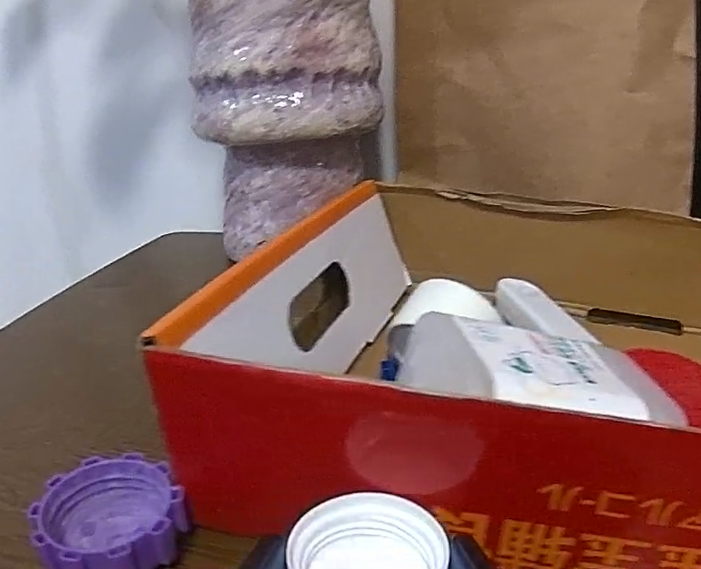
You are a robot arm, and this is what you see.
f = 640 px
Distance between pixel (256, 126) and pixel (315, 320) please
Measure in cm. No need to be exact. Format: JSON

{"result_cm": 17}

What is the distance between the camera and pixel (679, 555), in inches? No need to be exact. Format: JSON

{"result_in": 6}

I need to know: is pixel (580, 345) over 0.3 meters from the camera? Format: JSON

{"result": false}

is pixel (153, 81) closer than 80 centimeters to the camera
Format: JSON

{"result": true}

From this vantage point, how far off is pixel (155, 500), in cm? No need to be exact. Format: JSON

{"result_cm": 20}

